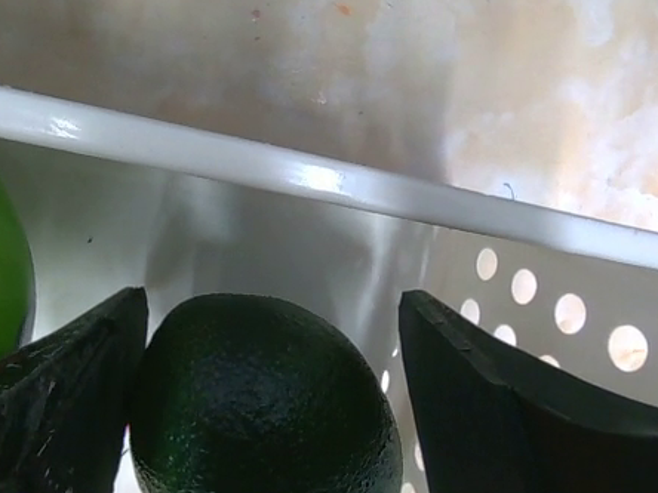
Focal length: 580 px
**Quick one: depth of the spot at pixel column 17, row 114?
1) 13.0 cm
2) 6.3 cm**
2)

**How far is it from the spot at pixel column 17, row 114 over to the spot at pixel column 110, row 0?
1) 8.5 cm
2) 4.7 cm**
1)

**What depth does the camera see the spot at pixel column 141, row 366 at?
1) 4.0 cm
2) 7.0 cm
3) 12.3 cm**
3)

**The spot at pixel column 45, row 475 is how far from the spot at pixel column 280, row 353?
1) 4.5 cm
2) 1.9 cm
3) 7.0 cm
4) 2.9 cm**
1)

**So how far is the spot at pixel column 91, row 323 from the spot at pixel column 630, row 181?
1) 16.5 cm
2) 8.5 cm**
1)

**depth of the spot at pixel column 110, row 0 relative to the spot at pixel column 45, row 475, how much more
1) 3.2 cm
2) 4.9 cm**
2)

